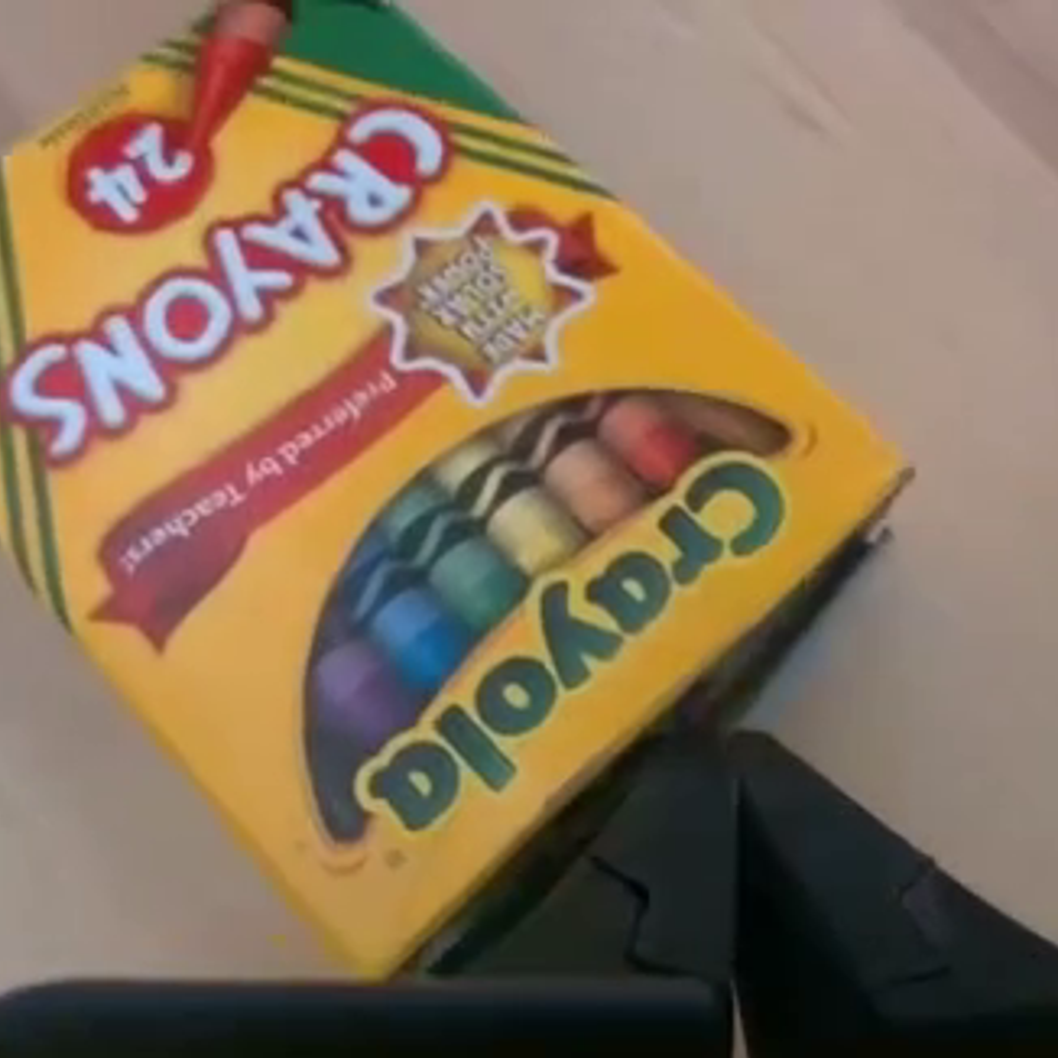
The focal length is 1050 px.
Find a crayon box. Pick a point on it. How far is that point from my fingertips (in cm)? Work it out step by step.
Where the fingertips would meet: at (744, 768), depth ≈ 10.9 cm
Crayon box: at (391, 488), depth ≈ 10.1 cm
Ahead = object depth − fingertip depth = 10.1 − 10.9 = -0.8 cm
Right of the fingertips ≈ -3.5 cm
Down from the fingertips ≈ -2.8 cm
Straight-line distance = √(ahead² + right² + down²) = √((-0.8)² + (-3.5)² + (-2.8)²) = 4.6 cm
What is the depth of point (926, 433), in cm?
14.1
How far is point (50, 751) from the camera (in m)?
0.13
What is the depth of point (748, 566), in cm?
9.7
